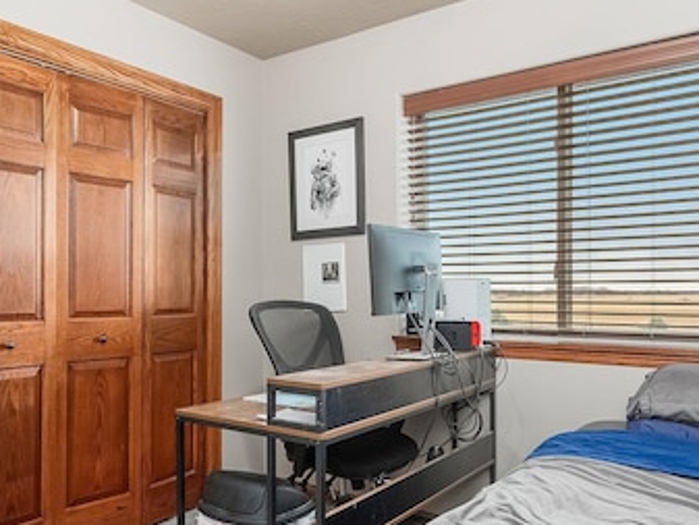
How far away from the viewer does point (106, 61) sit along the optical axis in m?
3.06

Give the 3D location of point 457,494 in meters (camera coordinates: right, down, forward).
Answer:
(0.57, 1.22, 3.06)

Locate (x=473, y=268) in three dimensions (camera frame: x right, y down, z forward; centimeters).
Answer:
(67, 4, 315)

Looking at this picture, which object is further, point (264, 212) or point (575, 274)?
point (264, 212)

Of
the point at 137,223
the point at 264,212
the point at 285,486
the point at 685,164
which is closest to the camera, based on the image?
the point at 285,486

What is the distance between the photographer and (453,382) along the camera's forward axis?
2.50 metres

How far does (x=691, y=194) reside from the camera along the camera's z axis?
2.52 m

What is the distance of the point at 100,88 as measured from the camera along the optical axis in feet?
10.0

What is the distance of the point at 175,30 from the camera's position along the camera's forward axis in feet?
11.2

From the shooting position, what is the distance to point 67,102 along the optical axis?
9.59 feet

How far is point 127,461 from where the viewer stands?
120 inches

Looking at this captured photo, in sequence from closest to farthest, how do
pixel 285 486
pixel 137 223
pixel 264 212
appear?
pixel 285 486
pixel 137 223
pixel 264 212

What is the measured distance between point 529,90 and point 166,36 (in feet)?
6.46

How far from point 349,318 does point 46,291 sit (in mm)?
1563

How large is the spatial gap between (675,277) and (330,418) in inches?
67.3

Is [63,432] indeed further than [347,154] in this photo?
No

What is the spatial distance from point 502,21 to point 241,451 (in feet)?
9.28

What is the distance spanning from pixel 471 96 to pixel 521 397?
5.04 ft

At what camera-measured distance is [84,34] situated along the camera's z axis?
3005 mm

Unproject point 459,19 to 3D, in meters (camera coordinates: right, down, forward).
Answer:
(0.57, -1.25, 3.13)

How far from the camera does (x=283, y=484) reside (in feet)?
6.79

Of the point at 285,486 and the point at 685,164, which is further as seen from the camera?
the point at 685,164

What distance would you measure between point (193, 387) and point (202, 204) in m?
1.05
